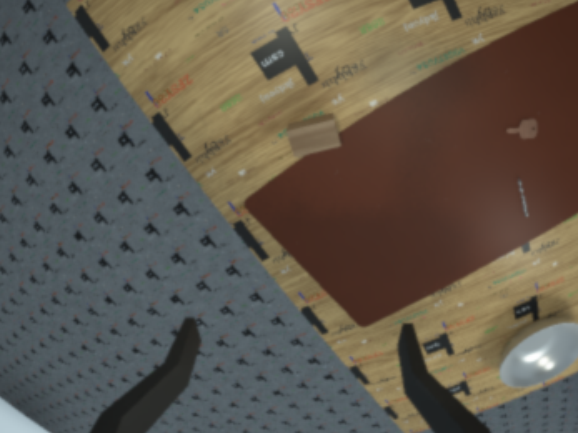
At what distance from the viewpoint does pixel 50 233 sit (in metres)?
1.646

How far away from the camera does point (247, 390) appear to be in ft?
7.193

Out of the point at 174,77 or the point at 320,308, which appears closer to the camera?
the point at 174,77

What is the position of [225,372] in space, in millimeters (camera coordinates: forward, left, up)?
(2101, 408, -949)

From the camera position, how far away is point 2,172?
147.2 cm

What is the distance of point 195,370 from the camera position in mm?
2117

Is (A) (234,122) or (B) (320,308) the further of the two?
(B) (320,308)

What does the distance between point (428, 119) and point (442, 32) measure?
3.89 inches

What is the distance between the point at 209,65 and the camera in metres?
0.367

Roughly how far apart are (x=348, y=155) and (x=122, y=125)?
1244 mm

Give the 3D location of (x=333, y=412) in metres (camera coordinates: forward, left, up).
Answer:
(2.281, -0.301, -1.358)

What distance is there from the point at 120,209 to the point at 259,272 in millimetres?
709

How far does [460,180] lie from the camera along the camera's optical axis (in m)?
0.408

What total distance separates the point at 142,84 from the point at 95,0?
120mm

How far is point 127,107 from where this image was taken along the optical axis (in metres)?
1.320

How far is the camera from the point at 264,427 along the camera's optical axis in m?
2.448
